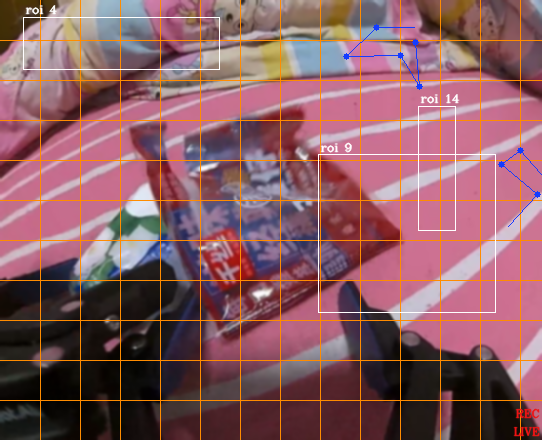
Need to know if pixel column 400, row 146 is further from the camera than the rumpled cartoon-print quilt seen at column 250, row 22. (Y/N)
N.
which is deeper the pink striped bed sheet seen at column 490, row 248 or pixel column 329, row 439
The pink striped bed sheet seen at column 490, row 248.
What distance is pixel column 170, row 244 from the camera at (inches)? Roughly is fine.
Approx. 4 in.
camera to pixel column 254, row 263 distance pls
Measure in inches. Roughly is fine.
Approx. 4 in.
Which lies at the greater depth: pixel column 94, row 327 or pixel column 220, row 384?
Pixel column 220, row 384.
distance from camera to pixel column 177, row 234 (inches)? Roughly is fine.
Approx. 4 in.
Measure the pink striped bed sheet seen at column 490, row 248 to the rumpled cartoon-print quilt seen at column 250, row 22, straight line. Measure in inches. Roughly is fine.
Approx. 13 in.
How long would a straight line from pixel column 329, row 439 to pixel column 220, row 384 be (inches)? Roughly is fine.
Approx. 2 in.
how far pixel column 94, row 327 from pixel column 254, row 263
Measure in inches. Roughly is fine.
Approx. 3 in.
